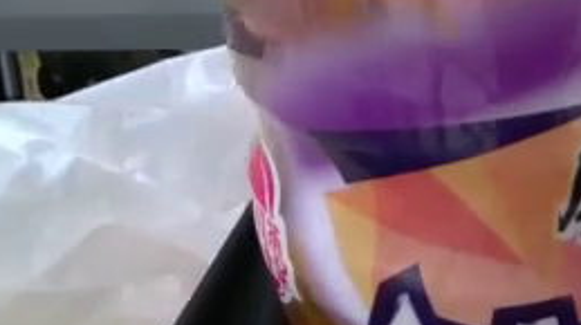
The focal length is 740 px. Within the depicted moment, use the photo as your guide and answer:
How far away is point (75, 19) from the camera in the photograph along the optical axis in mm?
345

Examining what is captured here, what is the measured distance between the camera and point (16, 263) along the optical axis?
0.414 feet

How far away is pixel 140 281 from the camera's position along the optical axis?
141 mm

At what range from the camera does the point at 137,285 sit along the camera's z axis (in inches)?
5.60

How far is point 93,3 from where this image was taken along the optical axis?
1.117ft

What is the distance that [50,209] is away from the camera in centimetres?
12.2

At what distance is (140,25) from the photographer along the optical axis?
33.5cm
